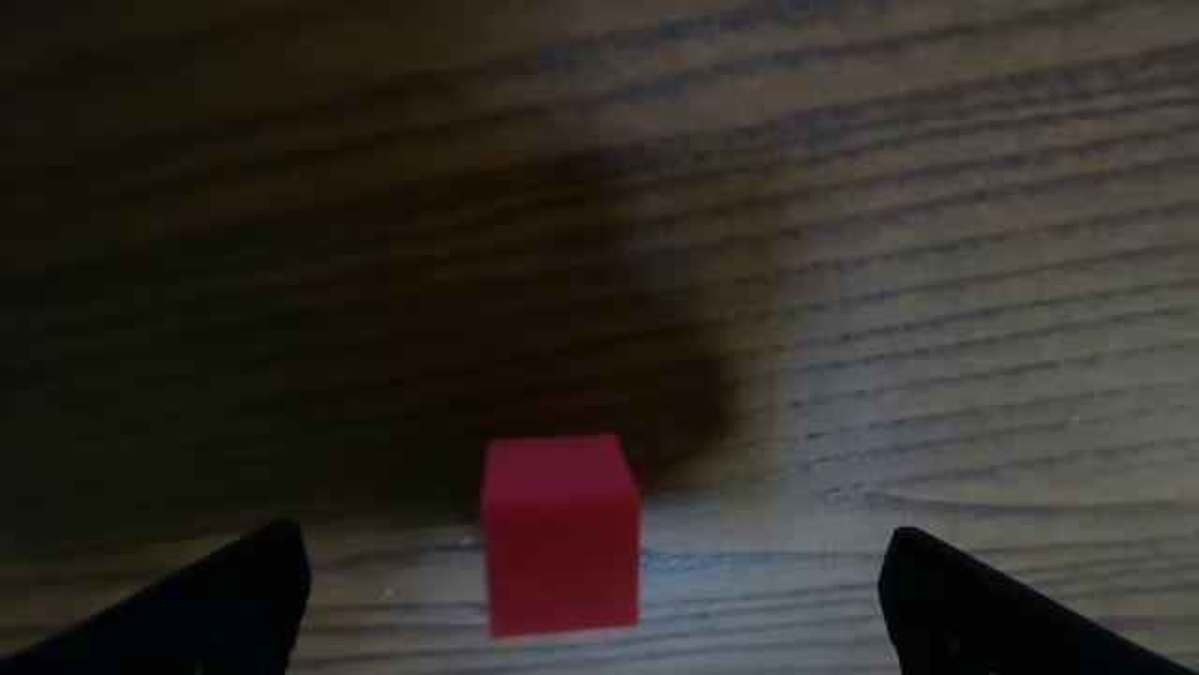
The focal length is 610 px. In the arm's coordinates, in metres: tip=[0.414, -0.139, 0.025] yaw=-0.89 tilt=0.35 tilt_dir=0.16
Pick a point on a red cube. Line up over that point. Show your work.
Red cube: at (559, 535)
Where the gripper would land: (584, 548)
Error right in the image ≈ -0.005 m
Error up in the image ≈ 0.002 m
Image right, in the arm's axes = (cos(yaw), sin(yaw)) = (cos(-0.89), sin(-0.89)) = (0.629, -0.777)
Image up, in the arm's axes = (-sin(yaw), cos(yaw)) = (0.777, 0.629)
Move = error right × image right + error up × image up = -0.005 × (0.629, -0.777) + 0.002 × (0.777, 0.629) = (-0.002, 0.005) m
Target = tip + move = (0.414, -0.139) + (-0.002, 0.005) = (0.412, -0.134) m
Distance to move = √((-0.002)² + 0.005²) = 0.005 m
Already lined up (within 0.02 m)? 0.005 < 0.02, so yes
